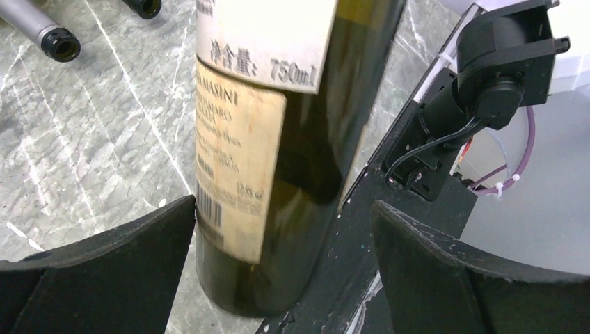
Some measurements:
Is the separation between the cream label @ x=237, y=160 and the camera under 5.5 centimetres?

no

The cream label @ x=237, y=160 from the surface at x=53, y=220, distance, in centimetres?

It comes to 23.2 centimetres.

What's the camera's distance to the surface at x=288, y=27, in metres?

Roughly 0.084 metres.

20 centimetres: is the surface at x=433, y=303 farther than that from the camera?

no

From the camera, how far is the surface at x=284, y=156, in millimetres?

103 millimetres.

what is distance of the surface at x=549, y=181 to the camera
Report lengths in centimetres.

Close to 38.2 centimetres.

